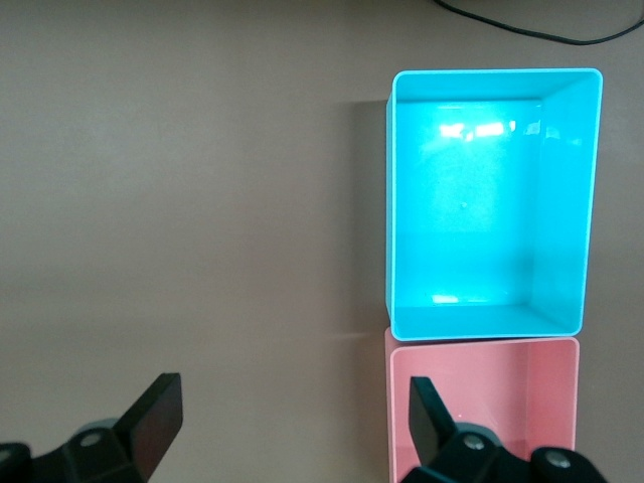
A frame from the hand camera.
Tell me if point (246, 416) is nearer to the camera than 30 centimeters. Nope
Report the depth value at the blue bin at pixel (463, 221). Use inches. ~22.0 inches
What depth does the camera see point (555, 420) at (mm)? ~536 millimeters
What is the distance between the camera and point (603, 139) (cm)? ~54.2 centimeters
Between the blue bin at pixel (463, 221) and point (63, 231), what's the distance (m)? ~0.577 meters
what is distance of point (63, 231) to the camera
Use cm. ~55.7 centimeters
